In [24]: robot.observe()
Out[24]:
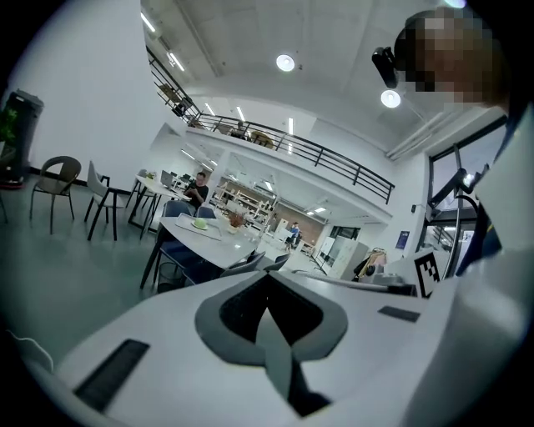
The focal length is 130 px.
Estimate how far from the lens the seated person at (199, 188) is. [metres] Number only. 2.39
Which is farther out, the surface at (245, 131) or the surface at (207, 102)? surface at (207, 102)
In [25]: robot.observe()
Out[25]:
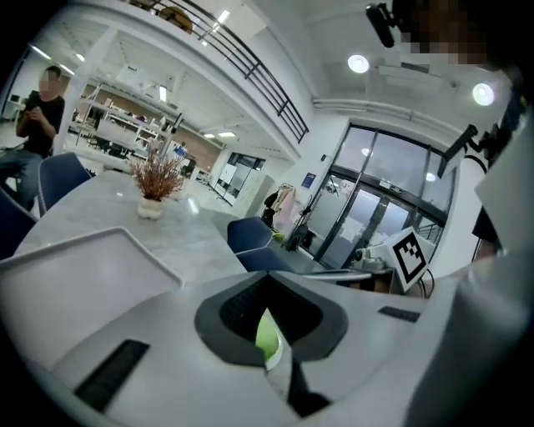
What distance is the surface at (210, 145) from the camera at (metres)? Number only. 5.37
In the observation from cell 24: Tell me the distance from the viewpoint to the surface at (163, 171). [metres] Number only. 1.60
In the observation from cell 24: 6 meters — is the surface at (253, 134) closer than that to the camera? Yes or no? Yes.
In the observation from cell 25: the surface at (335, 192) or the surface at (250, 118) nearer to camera surface at (250, 118)
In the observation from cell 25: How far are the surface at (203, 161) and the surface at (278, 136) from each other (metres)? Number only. 4.24
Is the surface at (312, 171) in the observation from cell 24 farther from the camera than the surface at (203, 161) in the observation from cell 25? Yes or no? No.
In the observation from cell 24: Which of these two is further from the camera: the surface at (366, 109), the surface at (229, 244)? surface at (366, 109)
